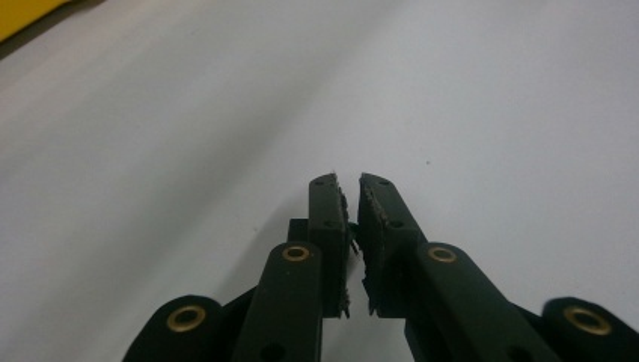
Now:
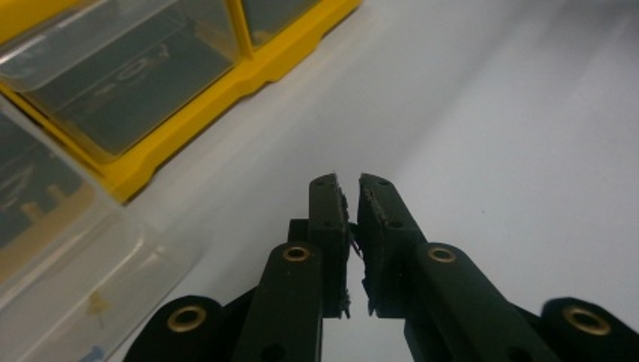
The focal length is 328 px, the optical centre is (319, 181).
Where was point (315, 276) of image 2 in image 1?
on the gripper
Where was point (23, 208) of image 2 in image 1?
out of view
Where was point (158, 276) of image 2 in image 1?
out of view
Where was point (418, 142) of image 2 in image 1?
[337, 68]
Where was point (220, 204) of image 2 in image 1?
[17, 168]
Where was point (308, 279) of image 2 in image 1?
on the gripper
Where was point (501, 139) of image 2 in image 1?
[454, 62]
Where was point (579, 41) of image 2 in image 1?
out of view
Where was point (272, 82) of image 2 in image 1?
out of view
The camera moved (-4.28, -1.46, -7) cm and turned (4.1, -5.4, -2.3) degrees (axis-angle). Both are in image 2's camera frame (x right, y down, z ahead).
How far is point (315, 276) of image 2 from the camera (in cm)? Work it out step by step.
In image 1: it moves with the camera, so can't triangulate
Depth by eye: about 6.5 cm
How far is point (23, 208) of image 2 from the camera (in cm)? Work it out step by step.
In image 1: out of view, so can't triangulate
Depth by eye: about 14.8 cm
